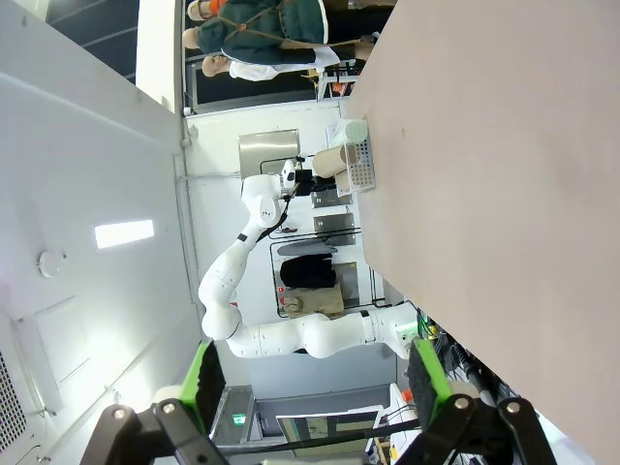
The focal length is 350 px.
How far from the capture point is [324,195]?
14.061ft

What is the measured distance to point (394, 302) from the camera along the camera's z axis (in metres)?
4.00

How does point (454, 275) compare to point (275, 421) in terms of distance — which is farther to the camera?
point (275, 421)

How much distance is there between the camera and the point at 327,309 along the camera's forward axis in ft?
13.40

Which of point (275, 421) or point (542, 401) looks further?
point (275, 421)

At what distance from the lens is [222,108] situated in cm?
412.6

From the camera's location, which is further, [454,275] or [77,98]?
[77,98]

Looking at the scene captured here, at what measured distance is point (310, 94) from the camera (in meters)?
4.11

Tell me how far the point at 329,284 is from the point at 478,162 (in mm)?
3959

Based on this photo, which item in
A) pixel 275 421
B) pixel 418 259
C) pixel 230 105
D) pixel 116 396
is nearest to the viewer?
pixel 418 259

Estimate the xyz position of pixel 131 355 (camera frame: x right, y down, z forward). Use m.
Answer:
(-1.487, 0.897, 2.522)

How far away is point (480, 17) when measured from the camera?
303mm

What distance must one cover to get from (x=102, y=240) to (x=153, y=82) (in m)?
2.60

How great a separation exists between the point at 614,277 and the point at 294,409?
4.87 m

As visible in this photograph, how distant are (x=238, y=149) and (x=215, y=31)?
8.372 ft

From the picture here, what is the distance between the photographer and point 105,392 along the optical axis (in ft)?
6.62

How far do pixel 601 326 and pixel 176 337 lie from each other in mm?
3953

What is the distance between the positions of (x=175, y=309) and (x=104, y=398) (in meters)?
1.75

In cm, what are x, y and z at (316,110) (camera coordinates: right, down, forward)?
(4.6, -166.7, 413.3)

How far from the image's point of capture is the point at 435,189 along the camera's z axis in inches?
21.36

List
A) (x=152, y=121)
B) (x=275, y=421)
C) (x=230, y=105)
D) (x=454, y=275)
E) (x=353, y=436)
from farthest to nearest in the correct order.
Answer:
(x=275, y=421) > (x=230, y=105) > (x=152, y=121) > (x=353, y=436) > (x=454, y=275)

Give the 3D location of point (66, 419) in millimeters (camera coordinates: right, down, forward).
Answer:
(-1451, 1027, 1516)

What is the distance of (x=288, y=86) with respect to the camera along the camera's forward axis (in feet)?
13.42
